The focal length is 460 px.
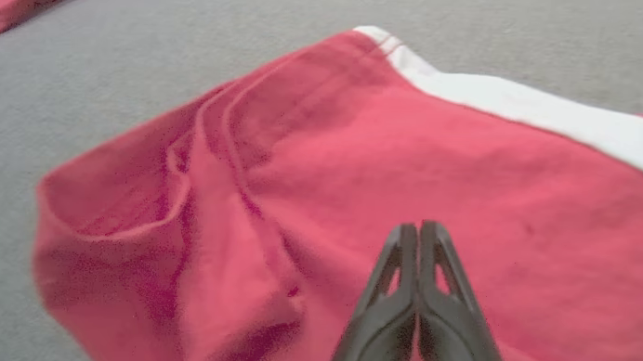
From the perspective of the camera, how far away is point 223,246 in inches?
5.20

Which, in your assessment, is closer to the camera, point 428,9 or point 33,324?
point 33,324

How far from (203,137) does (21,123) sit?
204mm

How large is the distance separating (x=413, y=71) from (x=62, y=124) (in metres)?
0.21

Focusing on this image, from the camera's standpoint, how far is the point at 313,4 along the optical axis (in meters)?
0.33

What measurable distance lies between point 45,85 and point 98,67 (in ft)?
0.11

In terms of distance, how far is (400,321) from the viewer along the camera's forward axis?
76mm

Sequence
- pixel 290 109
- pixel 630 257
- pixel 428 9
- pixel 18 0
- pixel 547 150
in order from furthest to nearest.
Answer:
pixel 18 0
pixel 428 9
pixel 290 109
pixel 547 150
pixel 630 257

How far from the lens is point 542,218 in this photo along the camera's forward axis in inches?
4.80

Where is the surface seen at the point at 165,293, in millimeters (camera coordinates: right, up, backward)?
(-43, -32, -139)

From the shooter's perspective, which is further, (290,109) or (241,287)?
(290,109)

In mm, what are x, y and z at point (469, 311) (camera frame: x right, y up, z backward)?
(25, -23, -75)

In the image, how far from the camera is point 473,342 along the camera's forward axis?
0.222 ft

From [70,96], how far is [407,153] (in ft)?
0.81

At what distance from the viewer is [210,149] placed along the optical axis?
6.00 inches

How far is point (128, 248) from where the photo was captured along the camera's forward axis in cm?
13.2

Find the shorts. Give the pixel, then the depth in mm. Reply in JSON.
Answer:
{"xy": [299, 192], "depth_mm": 145}

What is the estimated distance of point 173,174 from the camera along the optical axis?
15.0cm
